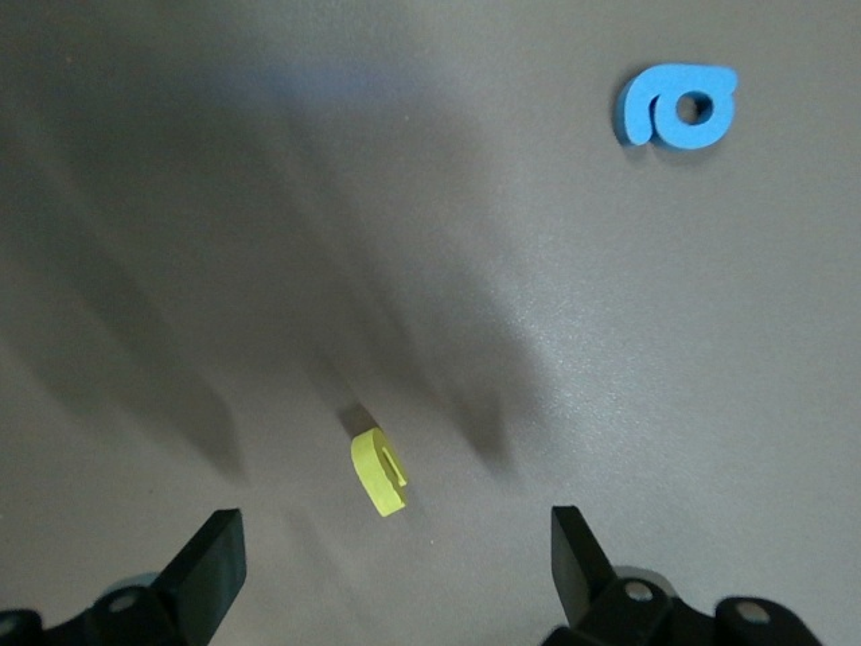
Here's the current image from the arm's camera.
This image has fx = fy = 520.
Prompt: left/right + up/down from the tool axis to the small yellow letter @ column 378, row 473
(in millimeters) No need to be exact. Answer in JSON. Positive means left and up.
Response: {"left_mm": 6, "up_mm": 15}

